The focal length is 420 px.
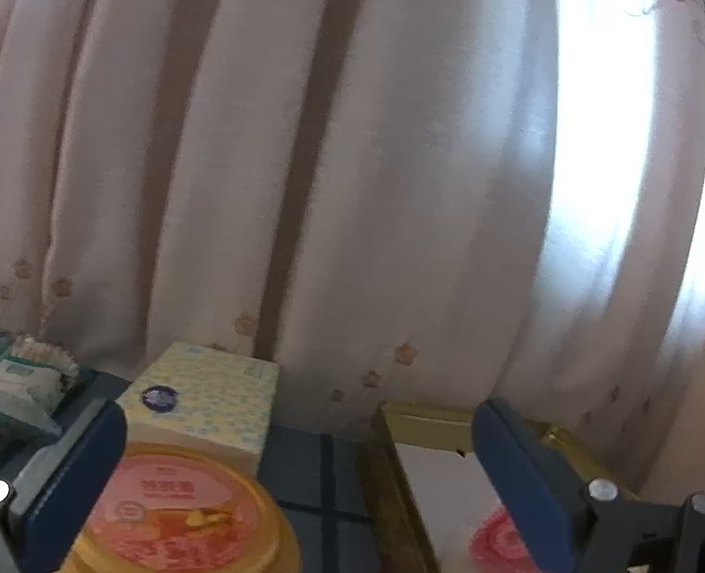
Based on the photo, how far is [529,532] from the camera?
7.4 centimetres

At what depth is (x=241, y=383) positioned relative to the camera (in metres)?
0.281

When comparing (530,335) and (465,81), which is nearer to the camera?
(465,81)

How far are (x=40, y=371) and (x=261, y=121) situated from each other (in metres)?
0.238

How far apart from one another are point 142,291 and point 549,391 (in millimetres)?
383

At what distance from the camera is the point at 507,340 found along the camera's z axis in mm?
339

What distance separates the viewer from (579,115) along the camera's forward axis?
0.315 m

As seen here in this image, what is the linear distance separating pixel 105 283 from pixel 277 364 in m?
0.160

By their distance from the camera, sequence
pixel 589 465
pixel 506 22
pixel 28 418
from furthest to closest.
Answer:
pixel 589 465 → pixel 506 22 → pixel 28 418

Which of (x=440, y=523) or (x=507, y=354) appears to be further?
(x=507, y=354)

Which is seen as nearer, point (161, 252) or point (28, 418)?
point (28, 418)

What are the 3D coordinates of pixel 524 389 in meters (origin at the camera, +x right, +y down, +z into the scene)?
(0.164, 0.095, 0.364)

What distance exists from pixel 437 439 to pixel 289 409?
13.3 cm

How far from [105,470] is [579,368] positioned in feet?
1.304

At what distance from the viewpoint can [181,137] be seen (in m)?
0.280

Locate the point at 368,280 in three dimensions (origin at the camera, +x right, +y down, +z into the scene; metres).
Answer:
(0.012, -0.005, 0.323)

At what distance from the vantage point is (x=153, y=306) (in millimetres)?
315

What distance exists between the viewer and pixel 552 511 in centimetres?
6.8

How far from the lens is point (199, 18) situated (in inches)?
10.23

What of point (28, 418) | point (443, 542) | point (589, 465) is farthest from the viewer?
point (589, 465)

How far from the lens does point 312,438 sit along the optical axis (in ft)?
1.103

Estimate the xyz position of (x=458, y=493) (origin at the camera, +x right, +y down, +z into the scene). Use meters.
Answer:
(0.087, 0.160, 0.293)

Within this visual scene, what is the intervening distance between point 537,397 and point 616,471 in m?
0.188
